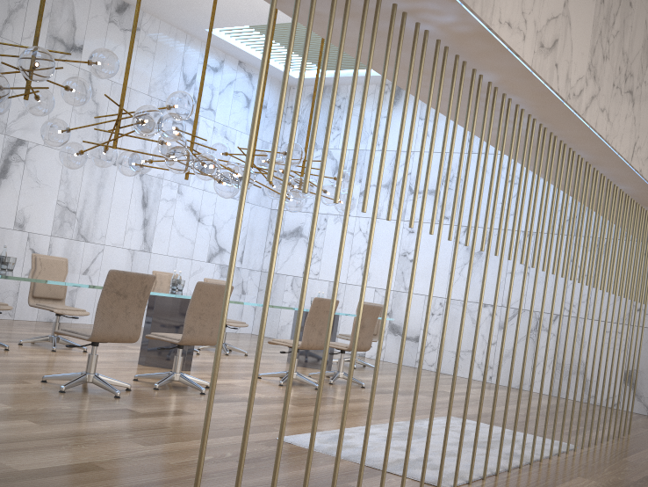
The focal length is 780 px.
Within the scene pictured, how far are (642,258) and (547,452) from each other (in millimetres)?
2917

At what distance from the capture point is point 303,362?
10.6m

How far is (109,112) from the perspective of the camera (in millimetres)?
11960

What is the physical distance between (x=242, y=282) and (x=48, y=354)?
7.16 metres

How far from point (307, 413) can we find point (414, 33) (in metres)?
3.90

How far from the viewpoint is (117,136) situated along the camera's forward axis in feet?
25.2

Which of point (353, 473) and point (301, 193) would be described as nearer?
point (353, 473)

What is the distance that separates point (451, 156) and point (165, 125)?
4.27 metres

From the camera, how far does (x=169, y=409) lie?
19.6 ft

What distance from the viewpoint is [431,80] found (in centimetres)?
402

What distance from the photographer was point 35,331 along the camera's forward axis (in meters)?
9.85

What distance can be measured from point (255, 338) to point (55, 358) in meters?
6.70

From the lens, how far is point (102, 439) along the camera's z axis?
4634 mm

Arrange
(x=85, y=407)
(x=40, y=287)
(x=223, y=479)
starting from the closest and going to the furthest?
(x=223, y=479) → (x=85, y=407) → (x=40, y=287)

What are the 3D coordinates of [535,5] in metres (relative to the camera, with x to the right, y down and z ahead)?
(1.18, -1.32, 4.36)

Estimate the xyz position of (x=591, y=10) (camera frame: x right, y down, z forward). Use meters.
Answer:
(1.78, -1.55, 5.22)

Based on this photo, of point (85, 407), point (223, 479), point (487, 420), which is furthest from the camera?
point (487, 420)

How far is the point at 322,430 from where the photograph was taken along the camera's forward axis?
239 inches

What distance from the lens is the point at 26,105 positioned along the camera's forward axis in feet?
24.2

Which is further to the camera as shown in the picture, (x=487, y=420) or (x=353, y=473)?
(x=487, y=420)

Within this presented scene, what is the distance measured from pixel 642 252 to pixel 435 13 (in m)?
5.52

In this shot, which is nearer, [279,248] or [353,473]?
[353,473]

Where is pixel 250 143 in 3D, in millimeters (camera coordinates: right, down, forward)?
(-271, -368, 2876)
